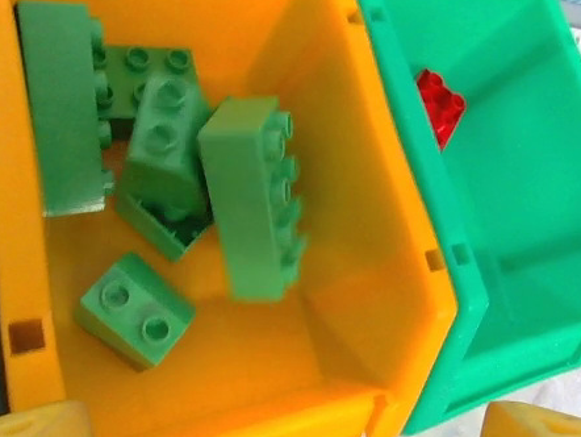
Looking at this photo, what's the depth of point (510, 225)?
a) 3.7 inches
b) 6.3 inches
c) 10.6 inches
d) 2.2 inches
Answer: c) 10.6 inches
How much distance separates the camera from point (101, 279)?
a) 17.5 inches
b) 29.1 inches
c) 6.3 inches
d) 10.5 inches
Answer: c) 6.3 inches
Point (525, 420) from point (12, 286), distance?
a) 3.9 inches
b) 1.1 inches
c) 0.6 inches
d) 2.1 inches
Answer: a) 3.9 inches
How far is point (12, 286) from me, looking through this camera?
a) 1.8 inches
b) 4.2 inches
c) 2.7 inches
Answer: b) 4.2 inches
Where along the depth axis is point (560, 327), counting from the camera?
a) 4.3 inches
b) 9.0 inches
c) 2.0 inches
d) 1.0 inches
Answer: b) 9.0 inches
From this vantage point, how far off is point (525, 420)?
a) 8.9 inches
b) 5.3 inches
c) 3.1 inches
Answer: c) 3.1 inches
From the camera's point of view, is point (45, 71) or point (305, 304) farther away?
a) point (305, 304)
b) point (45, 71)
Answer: a) point (305, 304)
